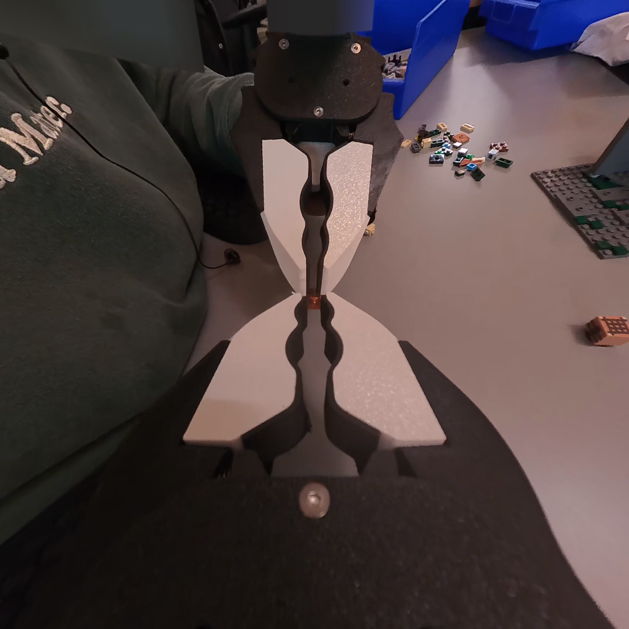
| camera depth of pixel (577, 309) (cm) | 20.3 |
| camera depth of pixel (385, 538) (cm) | 4.5 |
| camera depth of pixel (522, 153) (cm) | 31.3 |
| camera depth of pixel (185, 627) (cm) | 3.6 |
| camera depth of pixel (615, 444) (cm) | 15.6 |
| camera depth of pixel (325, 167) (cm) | 15.0 |
